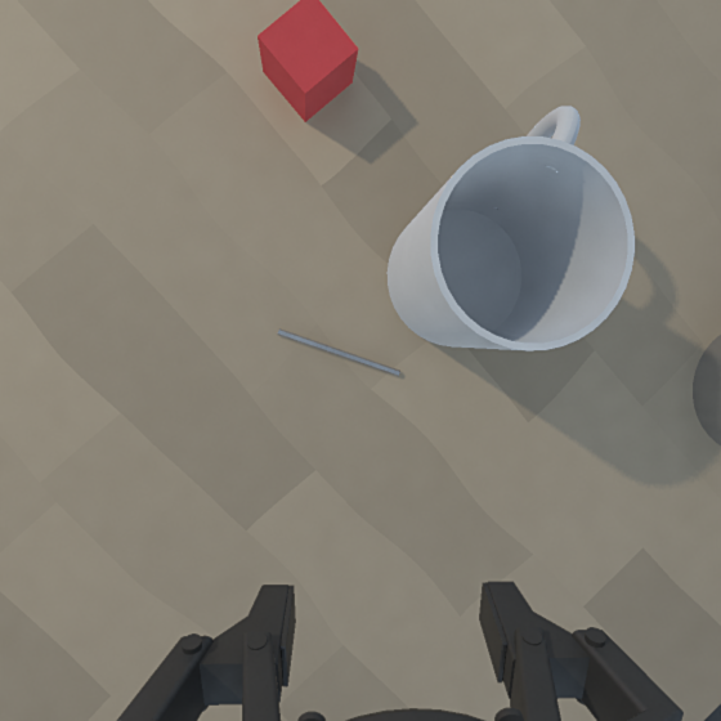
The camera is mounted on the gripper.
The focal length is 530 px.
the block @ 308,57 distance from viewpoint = 10.9 inches
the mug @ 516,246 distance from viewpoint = 12.7 inches
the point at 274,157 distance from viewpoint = 12.3 inches
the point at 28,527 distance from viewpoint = 12.1 inches
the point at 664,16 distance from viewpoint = 13.1 inches
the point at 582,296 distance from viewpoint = 9.7 inches
